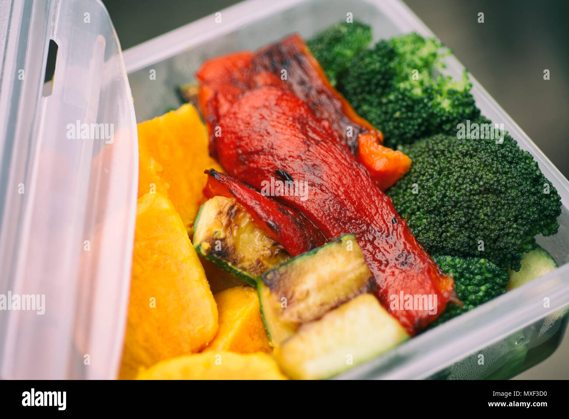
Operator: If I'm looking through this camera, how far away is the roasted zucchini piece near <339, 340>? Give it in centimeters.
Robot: 18.9 centimeters.
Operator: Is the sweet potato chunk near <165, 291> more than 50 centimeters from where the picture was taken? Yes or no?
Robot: No.
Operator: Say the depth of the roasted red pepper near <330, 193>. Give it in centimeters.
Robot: 22.0 centimeters.
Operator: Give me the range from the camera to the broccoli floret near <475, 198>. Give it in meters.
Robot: 0.220 meters.
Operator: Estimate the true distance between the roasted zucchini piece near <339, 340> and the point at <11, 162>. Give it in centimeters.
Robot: 10.7 centimeters.
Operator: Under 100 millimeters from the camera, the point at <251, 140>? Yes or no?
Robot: No.
